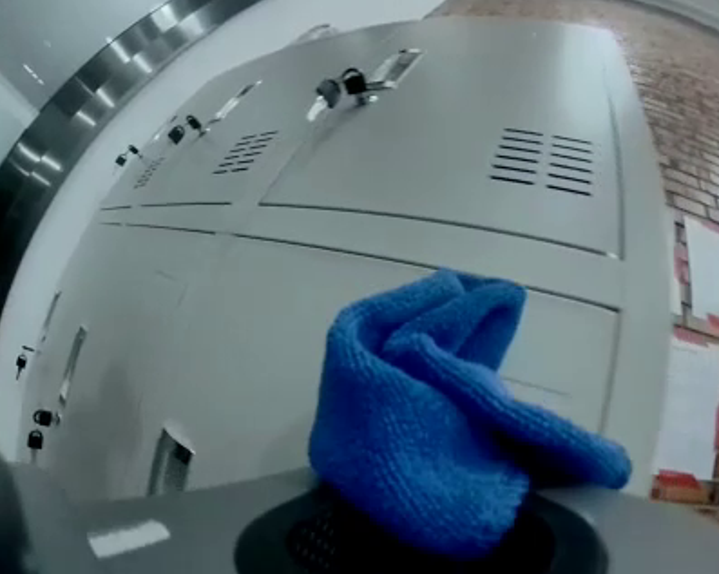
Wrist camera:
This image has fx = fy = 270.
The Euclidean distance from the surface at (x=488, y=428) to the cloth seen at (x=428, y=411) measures 17 mm.
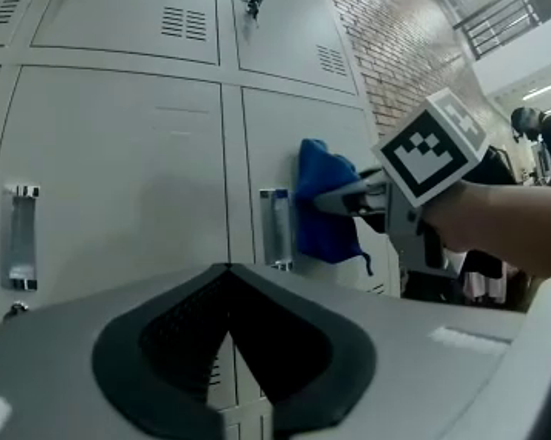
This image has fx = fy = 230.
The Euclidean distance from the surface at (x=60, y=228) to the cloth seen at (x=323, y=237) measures 296 mm.
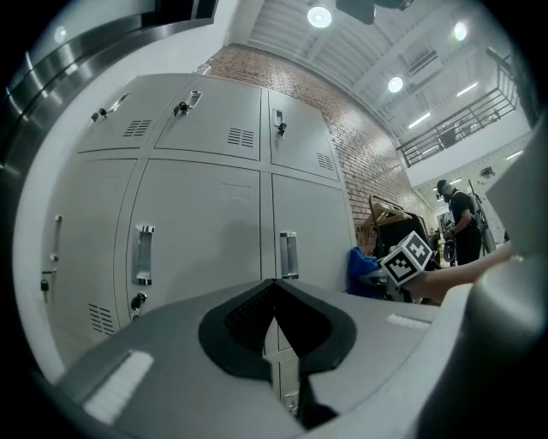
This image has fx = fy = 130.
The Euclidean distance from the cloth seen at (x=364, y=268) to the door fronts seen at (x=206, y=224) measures 393 mm.
